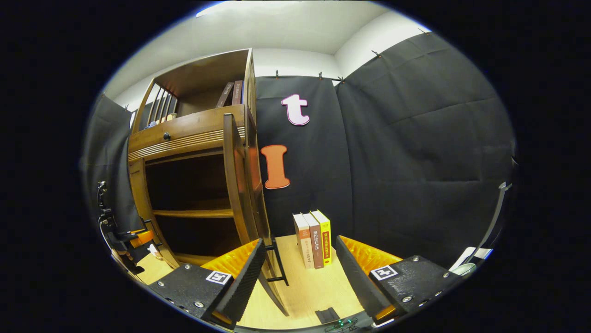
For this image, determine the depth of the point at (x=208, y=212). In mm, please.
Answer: The depth is 417 mm.
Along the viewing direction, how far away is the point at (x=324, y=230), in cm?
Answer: 52 cm or so.
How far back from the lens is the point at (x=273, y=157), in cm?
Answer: Looks like 98 cm.
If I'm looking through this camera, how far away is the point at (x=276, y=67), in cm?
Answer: 115 cm or so.
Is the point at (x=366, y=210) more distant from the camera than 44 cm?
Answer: Yes.
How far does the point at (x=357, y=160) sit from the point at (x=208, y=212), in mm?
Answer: Somewhere around 1012 mm.
